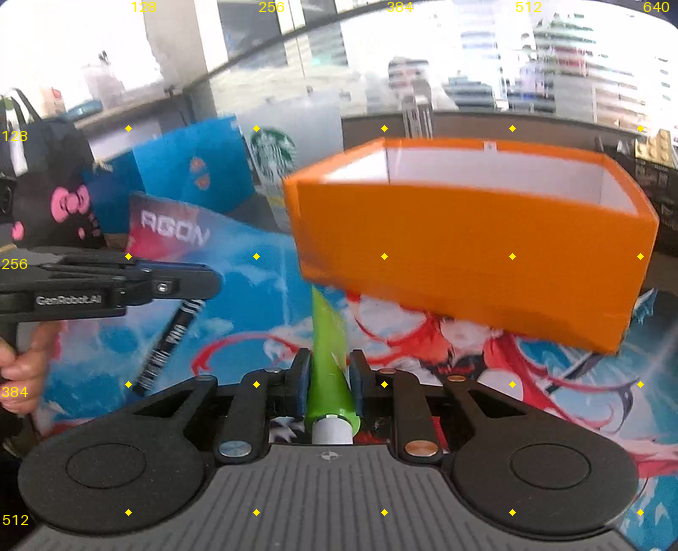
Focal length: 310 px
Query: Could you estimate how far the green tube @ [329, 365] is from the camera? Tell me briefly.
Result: That's 13.1 centimetres.
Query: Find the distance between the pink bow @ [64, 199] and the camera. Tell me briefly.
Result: 47.2 centimetres or so.
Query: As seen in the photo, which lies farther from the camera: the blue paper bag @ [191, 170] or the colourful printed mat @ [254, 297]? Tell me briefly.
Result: I'd go with the blue paper bag.
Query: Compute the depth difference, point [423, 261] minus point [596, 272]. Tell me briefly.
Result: About 7.7 centimetres further away.
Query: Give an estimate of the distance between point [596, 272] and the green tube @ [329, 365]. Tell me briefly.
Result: Around 16.1 centimetres, point to point.
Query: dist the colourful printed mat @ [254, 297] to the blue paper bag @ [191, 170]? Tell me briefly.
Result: Around 34.9 centimetres.
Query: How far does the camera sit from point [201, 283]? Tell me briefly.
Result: Around 17.9 centimetres.
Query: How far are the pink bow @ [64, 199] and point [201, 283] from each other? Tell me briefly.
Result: Looks like 58.0 centimetres.
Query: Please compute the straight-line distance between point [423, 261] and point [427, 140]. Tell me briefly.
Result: Looks like 21.3 centimetres.
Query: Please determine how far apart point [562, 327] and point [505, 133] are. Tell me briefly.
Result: About 36.4 centimetres apart.
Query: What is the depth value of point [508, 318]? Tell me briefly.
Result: Somewhere near 19.1 centimetres.
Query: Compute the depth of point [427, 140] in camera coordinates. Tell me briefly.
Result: That's 34.4 centimetres.
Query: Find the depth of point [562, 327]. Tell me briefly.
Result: I'd say 16.4 centimetres.
